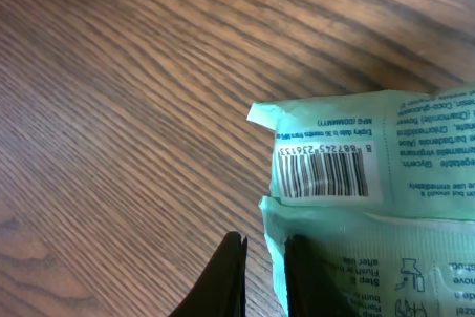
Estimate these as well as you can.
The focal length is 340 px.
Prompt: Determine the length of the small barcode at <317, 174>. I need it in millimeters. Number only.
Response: 24

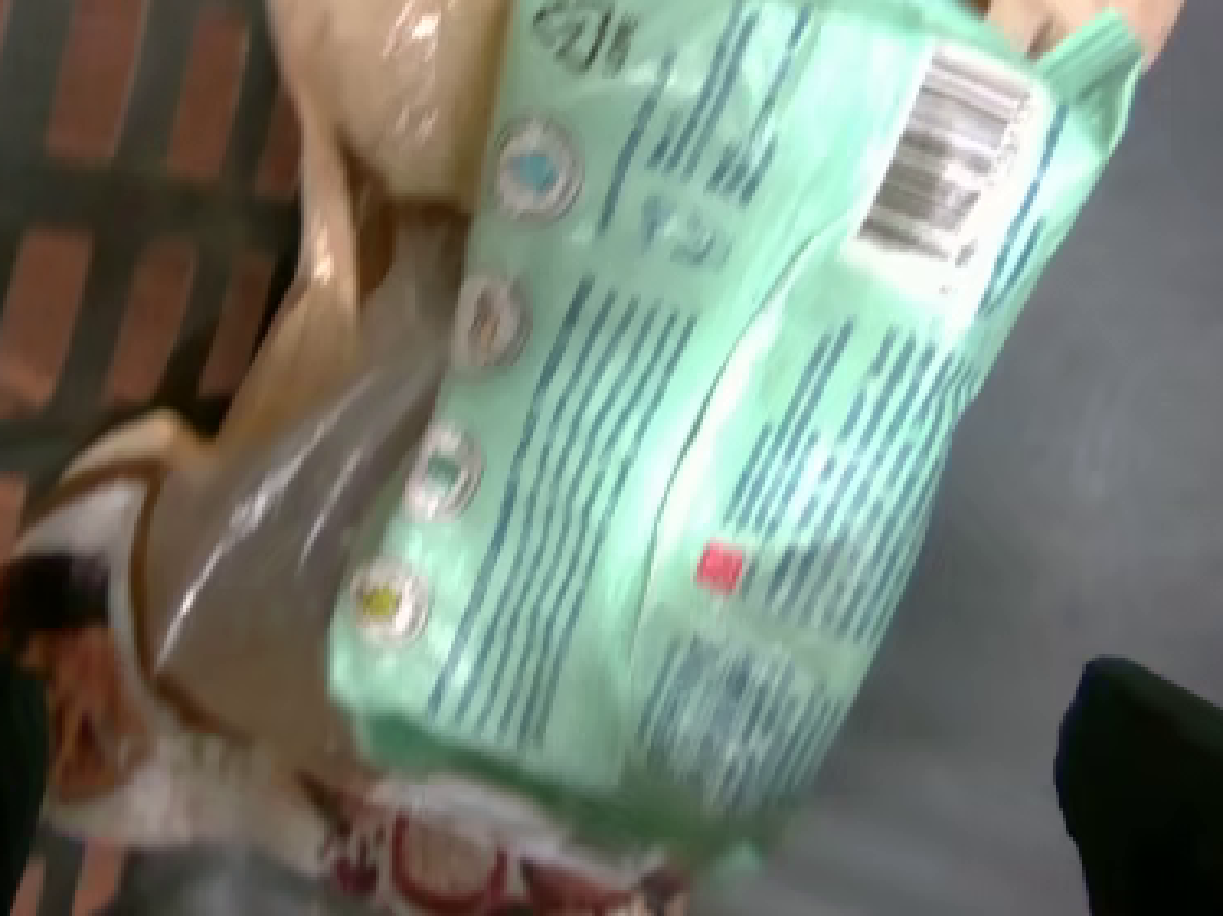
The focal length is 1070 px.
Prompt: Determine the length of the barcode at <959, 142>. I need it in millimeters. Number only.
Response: 25

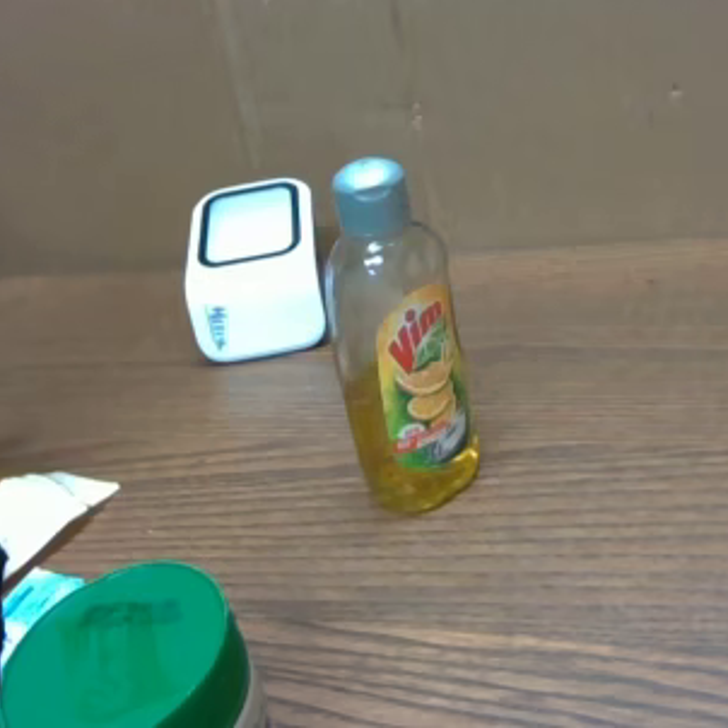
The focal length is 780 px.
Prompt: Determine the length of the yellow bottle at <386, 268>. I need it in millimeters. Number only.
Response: 166

